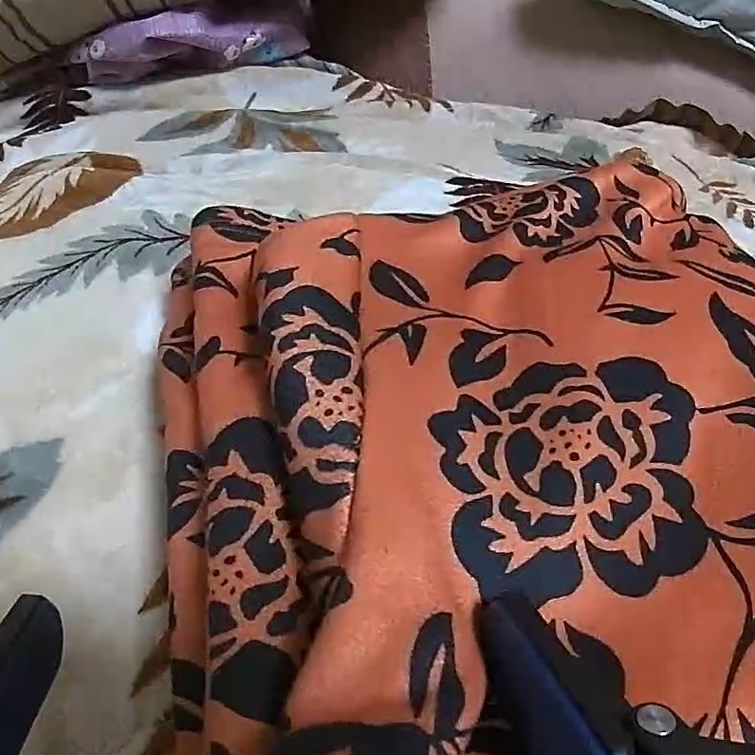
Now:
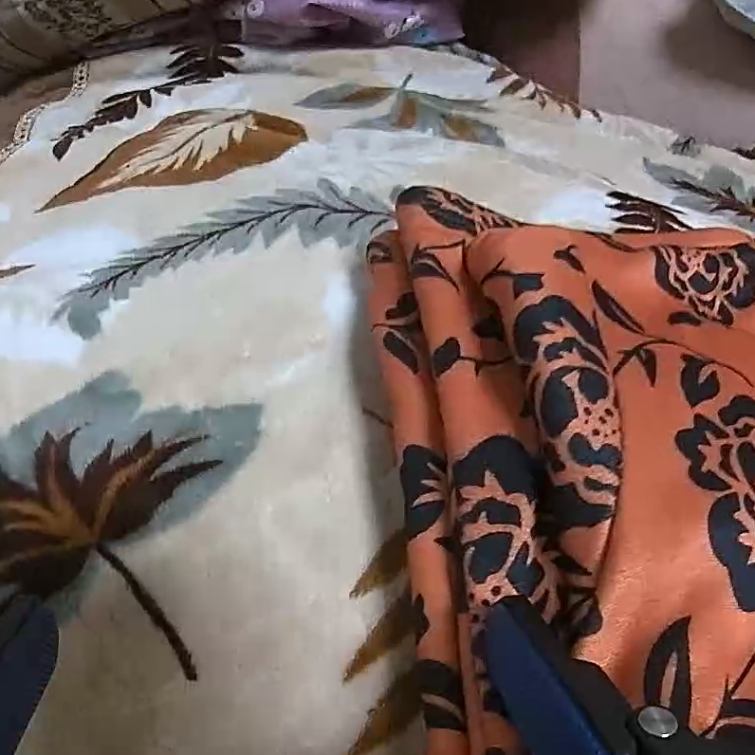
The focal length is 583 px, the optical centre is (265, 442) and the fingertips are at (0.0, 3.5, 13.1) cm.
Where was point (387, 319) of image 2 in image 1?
[172, 337]
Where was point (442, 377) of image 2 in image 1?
[199, 381]
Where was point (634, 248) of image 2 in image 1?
[439, 216]
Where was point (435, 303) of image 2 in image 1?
[206, 312]
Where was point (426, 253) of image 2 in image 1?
[207, 267]
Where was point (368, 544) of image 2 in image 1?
[156, 559]
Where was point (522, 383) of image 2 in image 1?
[265, 375]
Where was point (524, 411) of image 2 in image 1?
[268, 401]
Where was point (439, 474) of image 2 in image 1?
[197, 474]
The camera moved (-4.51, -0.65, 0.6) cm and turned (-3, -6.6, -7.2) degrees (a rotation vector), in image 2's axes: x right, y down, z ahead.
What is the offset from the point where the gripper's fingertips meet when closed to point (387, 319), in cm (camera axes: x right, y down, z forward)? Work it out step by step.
Same point in image 1: (172, 337)
Lens distortion: small
With the camera's turn undone = (172, 337) rotated by (3, 6.6, 7.2) degrees = (255, 300)
Parallax in x = 255 - 387 = -132 px
Pixels from centre = 255 - 265 = -10 px
Depth = (focal length * move right - pixels from centre * move ahead) / parallax = (583 * (-4.51) - (-10) * 0.6) / (-132) = (-2629.33 - (-6)) / (-132) = -2623.33 / (-132) = 19.9 cm
Right of the camera ≈ 4.3 cm
Down from the camera ≈ -4.3 cm
From the fingertips = (right, down, depth) - fingertips = (4.3, -4.3, 19.9) - (0.0, 3.5, 13.1) = (4.3, -7.8, 6.8) cm
Between the fingers? no
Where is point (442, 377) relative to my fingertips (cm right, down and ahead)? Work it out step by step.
Same point in image 1: (199, 381)
Lens distortion: small
With the camera's turn undone = (199, 381) rotated by (3, 6.6, 7.2) degrees = (276, 347)
Parallax in x = 276 - 442 = -166 px
Pixels from centre = 276 - 265 = 11 px
Depth = (focal length * move right - pixels from centre * move ahead) / parallax = (583 * (-4.51) - 11 * 0.6) / (-166) = (-2629.33 - 6.6) / (-166) = -2635.93 / (-166) = 15.9 cm
Right of the camera ≈ 5.0 cm
Down from the camera ≈ -1.8 cm
From the fingertips = (right, down, depth) - fingertips = (5.0, -1.8, 15.9) - (0.0, 3.5, 13.1) = (5.0, -5.3, 2.8) cm
Between the fingers? no
